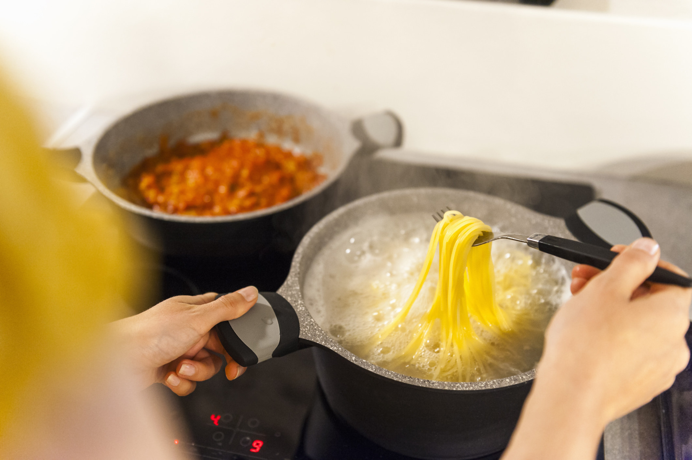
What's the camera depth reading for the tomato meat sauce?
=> 726 millimetres.
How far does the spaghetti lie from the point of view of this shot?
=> 508 millimetres.
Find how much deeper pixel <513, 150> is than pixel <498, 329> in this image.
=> 261 millimetres.
